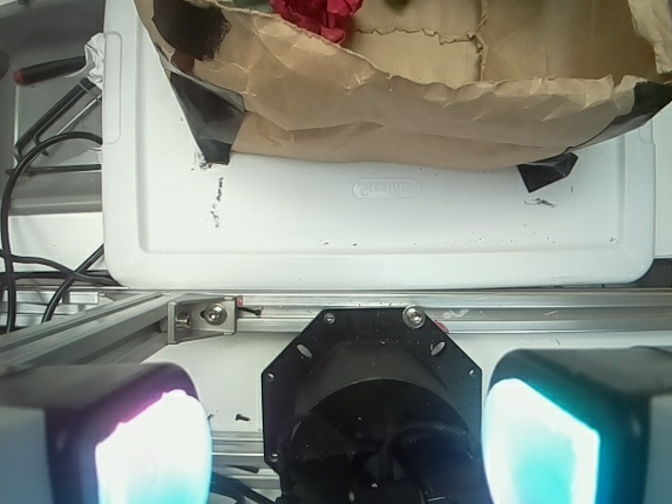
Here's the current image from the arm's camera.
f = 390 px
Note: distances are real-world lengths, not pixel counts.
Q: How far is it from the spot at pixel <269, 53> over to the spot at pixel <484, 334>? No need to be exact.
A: About 238 millimeters
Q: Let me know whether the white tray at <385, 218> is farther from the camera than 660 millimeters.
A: No
